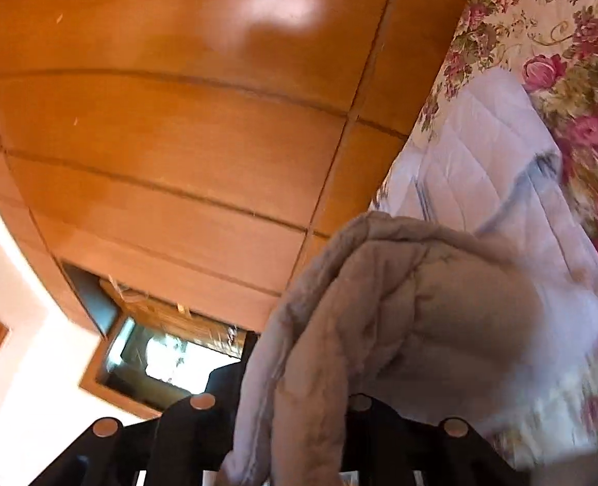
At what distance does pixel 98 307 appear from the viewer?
2.288 meters

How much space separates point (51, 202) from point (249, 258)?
0.873 m

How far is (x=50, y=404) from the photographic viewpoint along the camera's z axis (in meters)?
2.012

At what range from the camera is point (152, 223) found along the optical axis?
3.250 feet

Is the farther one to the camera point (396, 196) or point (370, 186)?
point (370, 186)

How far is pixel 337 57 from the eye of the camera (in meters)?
0.559

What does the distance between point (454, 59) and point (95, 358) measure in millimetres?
3464

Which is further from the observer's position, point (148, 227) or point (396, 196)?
point (148, 227)

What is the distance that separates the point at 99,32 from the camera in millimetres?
529

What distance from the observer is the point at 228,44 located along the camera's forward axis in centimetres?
56.0

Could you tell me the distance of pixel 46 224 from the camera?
1.104 m

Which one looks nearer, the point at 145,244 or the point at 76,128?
the point at 76,128

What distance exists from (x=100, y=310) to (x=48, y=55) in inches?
91.43

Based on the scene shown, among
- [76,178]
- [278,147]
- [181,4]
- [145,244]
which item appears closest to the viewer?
[181,4]

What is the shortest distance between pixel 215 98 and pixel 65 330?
10.185ft

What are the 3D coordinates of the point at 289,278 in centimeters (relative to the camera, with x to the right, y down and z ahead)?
(-3.2, 12.1, 108.0)

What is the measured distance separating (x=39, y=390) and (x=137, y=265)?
2.344 m

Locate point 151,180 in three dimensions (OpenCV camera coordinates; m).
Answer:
(-0.433, -0.192, 0.861)

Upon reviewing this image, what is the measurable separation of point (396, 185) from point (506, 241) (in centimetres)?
36.6

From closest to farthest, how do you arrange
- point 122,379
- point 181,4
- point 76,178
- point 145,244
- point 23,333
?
point 181,4 → point 76,178 → point 145,244 → point 23,333 → point 122,379

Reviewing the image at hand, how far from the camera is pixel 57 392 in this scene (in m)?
2.125

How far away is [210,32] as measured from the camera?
539 mm

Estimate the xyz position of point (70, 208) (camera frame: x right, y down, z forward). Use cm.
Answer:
(-89.1, -15.1, 100.8)
